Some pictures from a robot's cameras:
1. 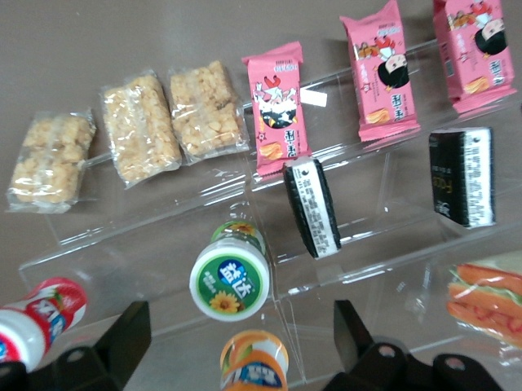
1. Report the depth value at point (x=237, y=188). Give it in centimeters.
approximately 37.1 centimeters
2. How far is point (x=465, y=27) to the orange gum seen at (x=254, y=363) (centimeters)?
approximately 33.7 centimeters
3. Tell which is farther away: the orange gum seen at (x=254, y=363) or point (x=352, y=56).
point (x=352, y=56)
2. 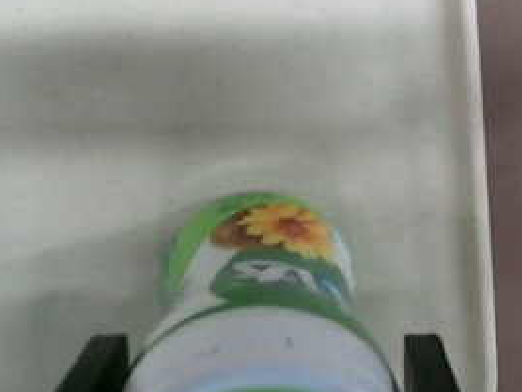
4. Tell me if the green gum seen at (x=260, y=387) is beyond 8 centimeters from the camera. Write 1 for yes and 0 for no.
1
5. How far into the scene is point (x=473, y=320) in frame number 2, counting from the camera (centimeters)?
approximately 21.1 centimeters
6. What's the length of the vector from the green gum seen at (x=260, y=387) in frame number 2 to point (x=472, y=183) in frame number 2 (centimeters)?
approximately 9.7 centimeters
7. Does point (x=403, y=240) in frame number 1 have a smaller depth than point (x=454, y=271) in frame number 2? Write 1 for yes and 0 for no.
0
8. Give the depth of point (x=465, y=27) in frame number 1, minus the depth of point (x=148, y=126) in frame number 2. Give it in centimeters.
9.3 centimeters
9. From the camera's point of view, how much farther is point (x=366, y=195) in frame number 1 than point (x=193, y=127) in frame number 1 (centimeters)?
approximately 5.6 centimeters
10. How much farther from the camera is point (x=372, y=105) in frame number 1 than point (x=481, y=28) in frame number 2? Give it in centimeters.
11.3 centimeters
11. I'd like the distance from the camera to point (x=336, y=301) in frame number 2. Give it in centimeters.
approximately 15.8 centimeters
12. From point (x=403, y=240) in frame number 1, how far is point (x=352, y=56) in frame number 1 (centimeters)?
approximately 22.0 centimeters
